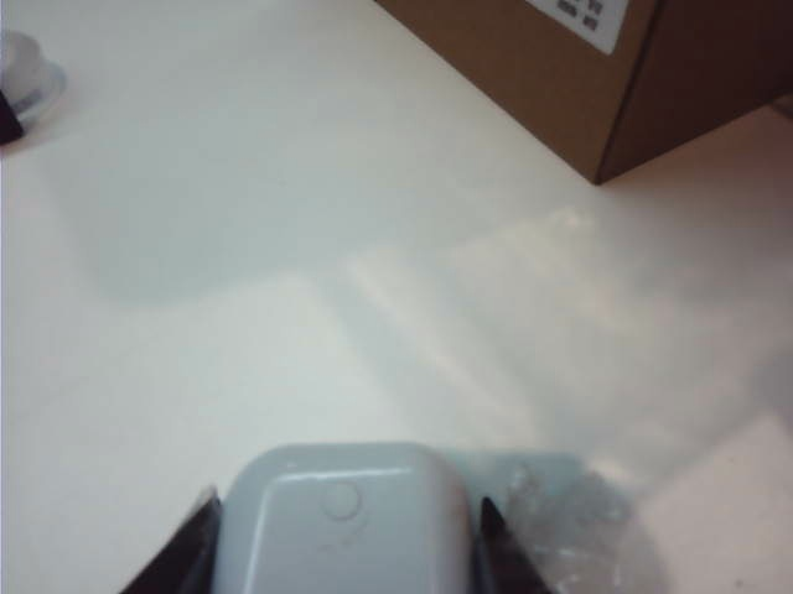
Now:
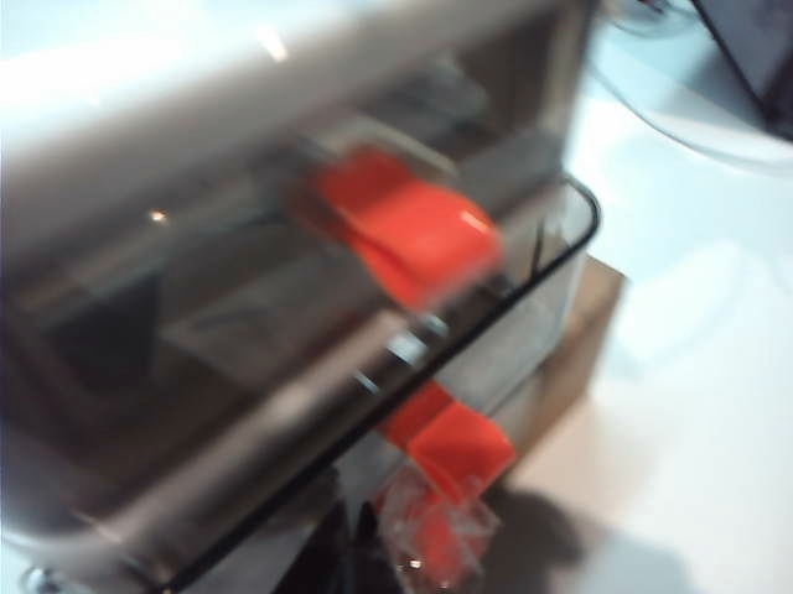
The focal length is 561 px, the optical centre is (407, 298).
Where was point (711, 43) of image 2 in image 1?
out of view
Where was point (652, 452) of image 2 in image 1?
out of view
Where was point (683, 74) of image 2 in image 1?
out of view
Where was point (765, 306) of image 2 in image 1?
out of view
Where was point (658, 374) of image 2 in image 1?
out of view
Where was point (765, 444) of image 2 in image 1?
out of view
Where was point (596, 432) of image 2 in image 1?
out of view
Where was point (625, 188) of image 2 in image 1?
out of view
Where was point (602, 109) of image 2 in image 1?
out of view
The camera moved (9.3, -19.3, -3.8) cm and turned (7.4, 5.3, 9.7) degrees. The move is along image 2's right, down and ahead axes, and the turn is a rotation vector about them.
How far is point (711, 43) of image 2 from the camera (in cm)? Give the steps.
Match in image 1: out of view, so can't triangulate
Estimated depth ≈ 60.7 cm
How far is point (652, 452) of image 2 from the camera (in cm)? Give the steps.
Match in image 1: out of view, so can't triangulate
Estimated depth ≈ 29.0 cm
